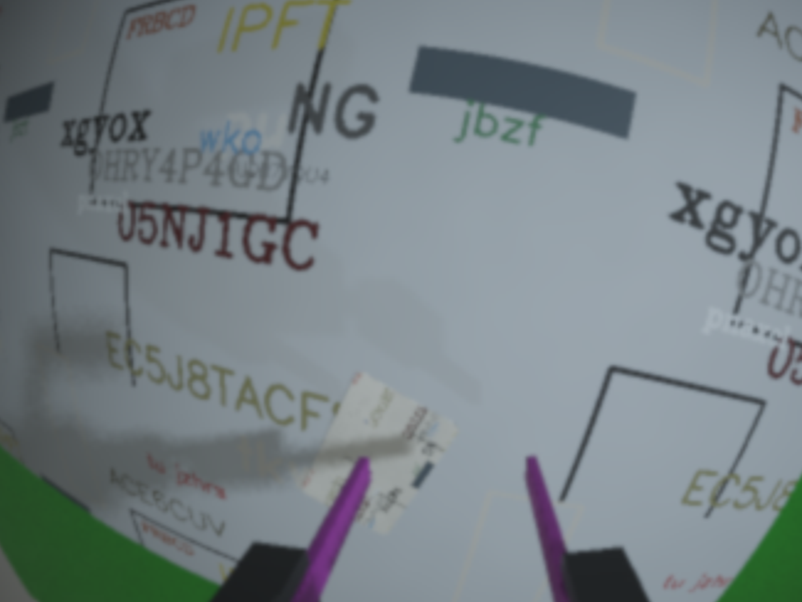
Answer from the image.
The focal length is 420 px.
State the distance between the gripper fingertips and the point at (x=492, y=233). Measure in cm.
9.3

What lateral offset separates the card from the gripper's fingertips? Measure in cm.
3.0 to the left

I'm trying to aim at the point at (x=773, y=208) — tell me the sideways and up/down shift. Measure in cm.
14.7 to the right, 10.5 up

The card: how far in front of the fingers, along the direction the hand points? Measure in cm.
4.8

How far must I push the gripper forward so the fingertips line up with the point at (x=773, y=208)? Measure in cm.
2.3

